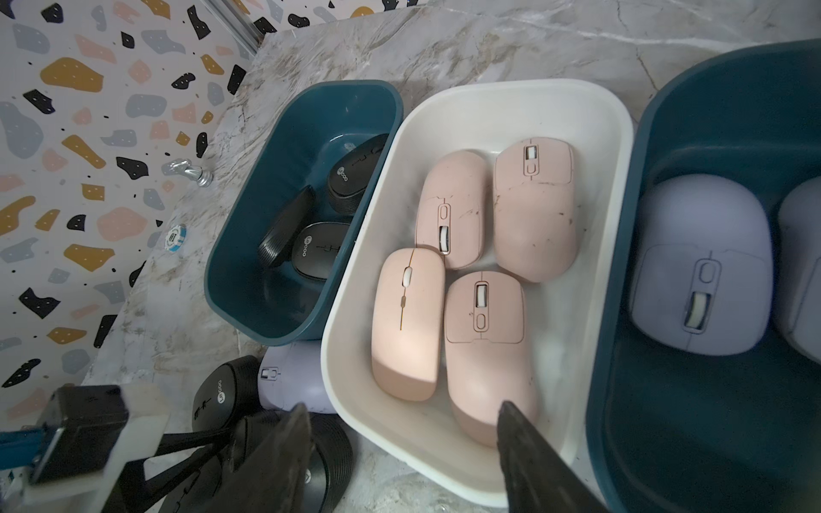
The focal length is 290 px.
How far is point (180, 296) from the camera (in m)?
0.41
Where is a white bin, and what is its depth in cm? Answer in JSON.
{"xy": [480, 118], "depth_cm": 24.2}
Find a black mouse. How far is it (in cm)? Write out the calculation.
Position in the image: (349, 175)
Opposite edges: (334, 210), (364, 142)
Span in the image = √((364 - 334)² + (210 - 142)²) = 74 px
True span ≈ 7.5 cm
Distance from the camera = focal length × true span / span in the image = 290 × 7.5 / 74 = 29.4 cm
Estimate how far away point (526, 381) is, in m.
0.18
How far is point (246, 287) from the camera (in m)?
0.32
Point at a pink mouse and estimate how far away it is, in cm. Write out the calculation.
Position in the image: (485, 337)
Opposite edges: (447, 364), (530, 352)
Span in the image = √((530 - 447)² + (364 - 352)²) = 84 px
True span ≈ 5.5 cm
Distance from the camera = focal length × true span / span in the image = 290 × 5.5 / 84 = 19.0 cm
